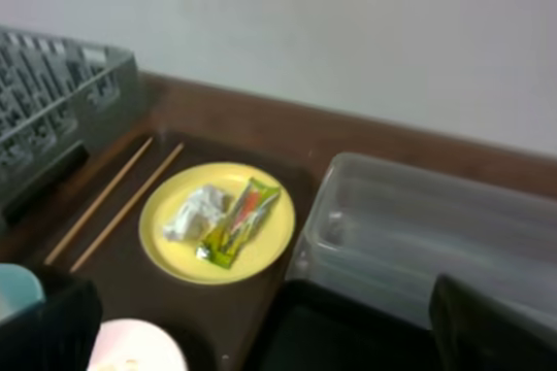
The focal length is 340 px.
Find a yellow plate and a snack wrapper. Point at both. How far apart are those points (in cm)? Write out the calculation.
Yellow plate: at (226, 175), depth: about 46.9 cm
Snack wrapper: at (235, 230), depth: about 39.4 cm
Gap in the image plane: about 6.8 cm
Depth gap = 46.9 - 39.4 = 7.5 cm
Distance = sqrt(gap in the image plane^2 + depth gap^2) = sqrt(6.8^2 + 7.5^2) = 10.1 cm
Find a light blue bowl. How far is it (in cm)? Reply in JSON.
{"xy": [15, 282], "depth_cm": 31.8}
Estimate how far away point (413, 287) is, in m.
0.28
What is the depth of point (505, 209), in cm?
33.7
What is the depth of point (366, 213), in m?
0.40
